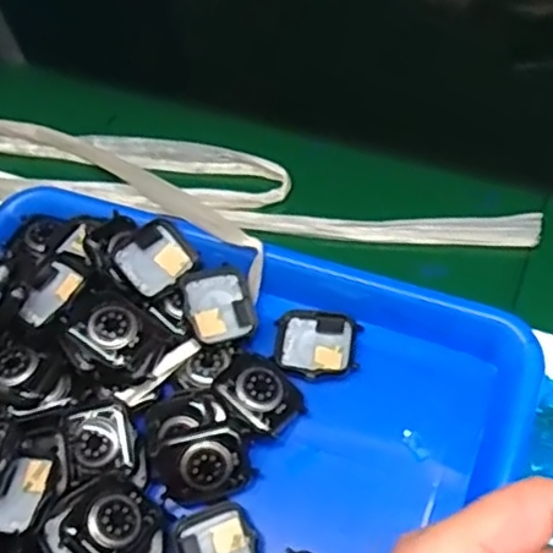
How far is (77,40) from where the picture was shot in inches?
49.51

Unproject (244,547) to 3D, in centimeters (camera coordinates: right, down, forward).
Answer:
(-1.6, 13.4, 36.3)

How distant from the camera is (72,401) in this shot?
398 millimetres

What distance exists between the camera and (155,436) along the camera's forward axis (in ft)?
1.256

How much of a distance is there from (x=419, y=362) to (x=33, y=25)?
994mm

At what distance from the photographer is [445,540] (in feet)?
0.703

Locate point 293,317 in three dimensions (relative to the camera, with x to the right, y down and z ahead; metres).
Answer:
(0.009, 0.023, 0.416)

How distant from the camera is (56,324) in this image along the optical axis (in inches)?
15.60

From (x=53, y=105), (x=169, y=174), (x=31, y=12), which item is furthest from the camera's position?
(x=53, y=105)

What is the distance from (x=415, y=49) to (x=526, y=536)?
50.53 inches

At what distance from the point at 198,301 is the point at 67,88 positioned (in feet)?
3.289

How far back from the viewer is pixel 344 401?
39.5cm

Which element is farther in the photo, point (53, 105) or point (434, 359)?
point (53, 105)

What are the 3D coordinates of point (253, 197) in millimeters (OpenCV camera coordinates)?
(-14, -49, 467)

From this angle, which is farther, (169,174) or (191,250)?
(169,174)

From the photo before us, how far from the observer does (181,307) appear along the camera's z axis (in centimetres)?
41.4

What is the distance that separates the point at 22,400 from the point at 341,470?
0.169 meters

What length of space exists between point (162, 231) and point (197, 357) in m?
0.076

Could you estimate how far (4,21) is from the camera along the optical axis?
1.120 meters

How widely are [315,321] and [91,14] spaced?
3.299 feet

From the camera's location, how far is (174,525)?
0.367 metres

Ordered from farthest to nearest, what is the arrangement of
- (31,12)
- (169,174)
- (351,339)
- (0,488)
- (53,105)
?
(53,105) → (31,12) → (169,174) → (351,339) → (0,488)

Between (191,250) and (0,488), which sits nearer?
(0,488)
